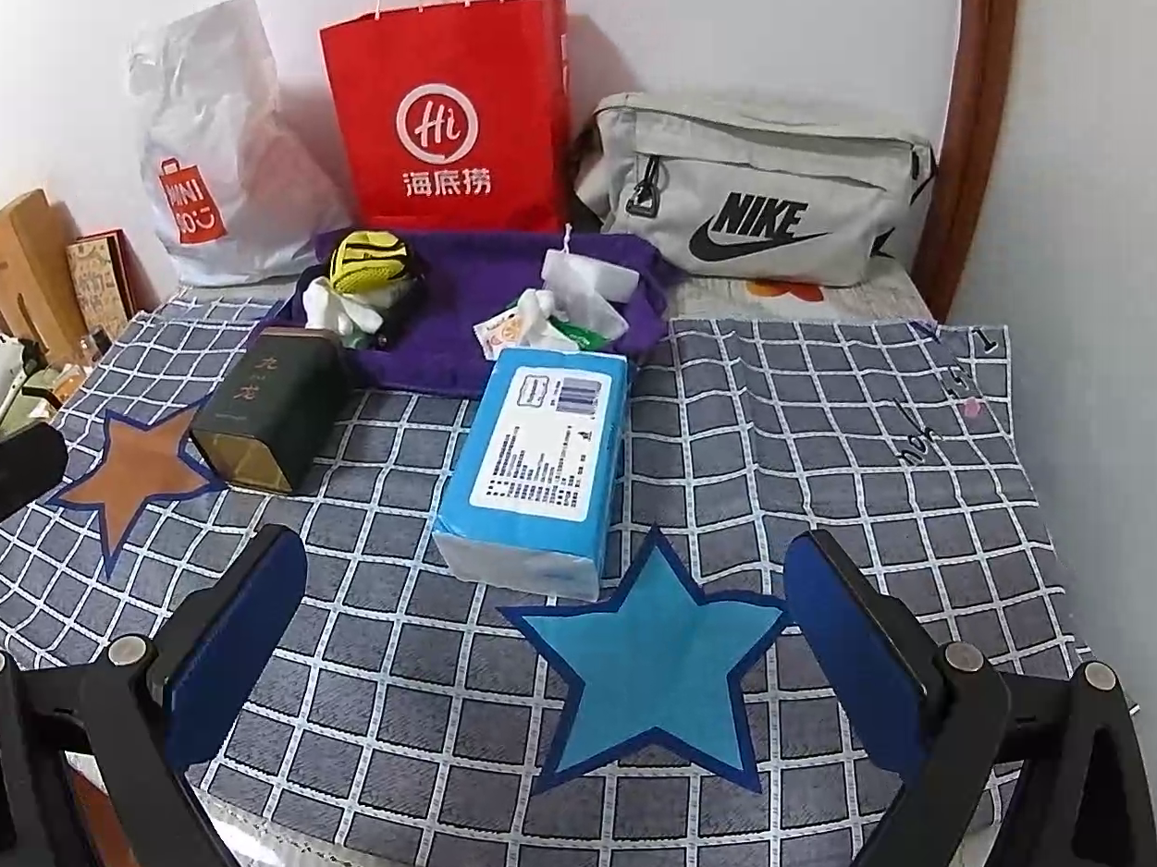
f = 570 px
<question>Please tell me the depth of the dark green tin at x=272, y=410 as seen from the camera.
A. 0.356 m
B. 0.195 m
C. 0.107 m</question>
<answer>A</answer>
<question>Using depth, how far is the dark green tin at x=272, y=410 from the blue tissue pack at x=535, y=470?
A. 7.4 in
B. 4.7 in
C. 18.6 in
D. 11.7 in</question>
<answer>A</answer>
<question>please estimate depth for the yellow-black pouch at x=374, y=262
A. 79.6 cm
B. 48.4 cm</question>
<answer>B</answer>
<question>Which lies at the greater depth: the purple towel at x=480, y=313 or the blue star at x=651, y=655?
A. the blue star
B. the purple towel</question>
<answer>B</answer>
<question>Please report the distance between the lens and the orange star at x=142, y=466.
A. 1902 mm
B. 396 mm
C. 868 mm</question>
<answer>B</answer>
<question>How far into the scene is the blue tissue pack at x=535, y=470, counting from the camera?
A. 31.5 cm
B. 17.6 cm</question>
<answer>A</answer>
